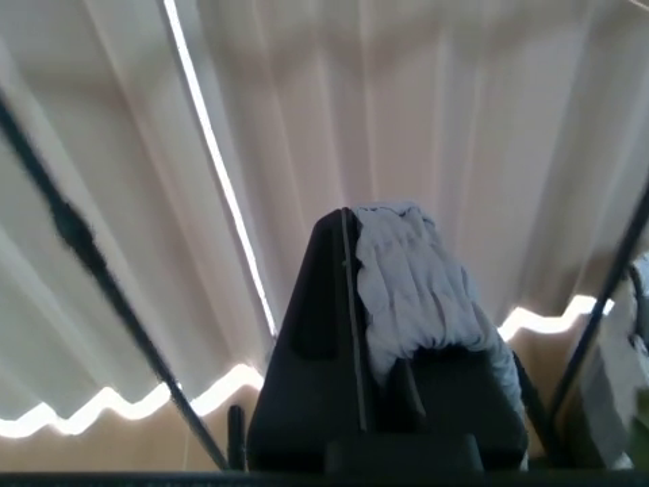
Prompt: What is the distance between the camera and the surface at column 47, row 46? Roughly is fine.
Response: Somewhere near 23 in.

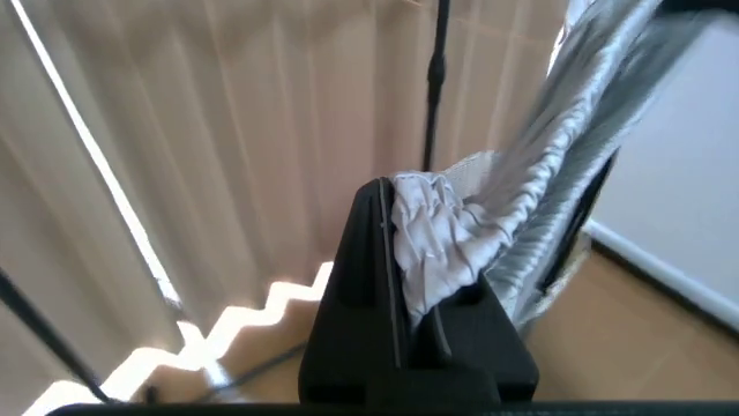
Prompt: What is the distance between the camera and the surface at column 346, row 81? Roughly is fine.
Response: Somewhere near 35 in.

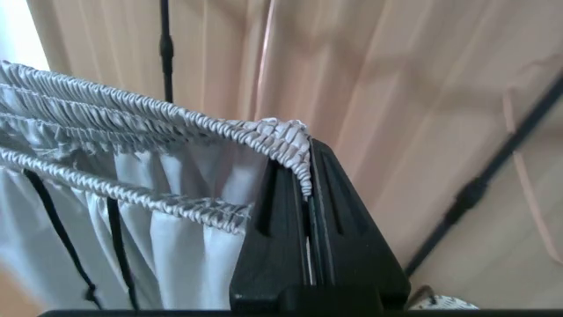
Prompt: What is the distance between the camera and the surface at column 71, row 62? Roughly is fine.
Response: Somewhere near 43 in.

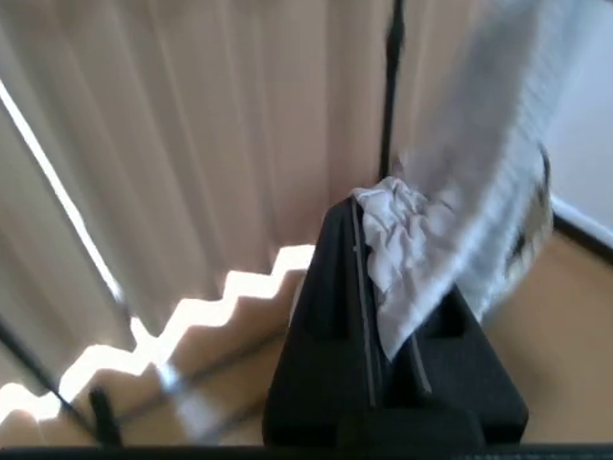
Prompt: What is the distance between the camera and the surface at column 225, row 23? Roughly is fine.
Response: Somewhere near 30 in.

